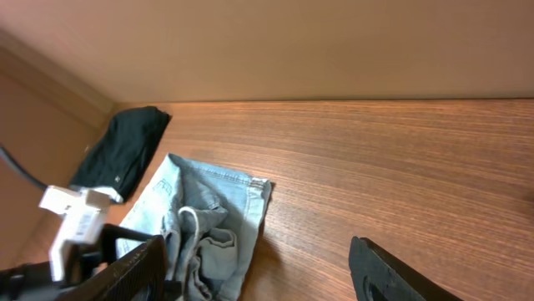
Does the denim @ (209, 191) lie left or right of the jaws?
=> Left, no doubt.
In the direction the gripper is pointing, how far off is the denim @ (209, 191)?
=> That'd be 32.4 cm.
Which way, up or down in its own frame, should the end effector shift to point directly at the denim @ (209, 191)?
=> It's down in the gripper's frame.
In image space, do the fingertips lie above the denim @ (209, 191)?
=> No.
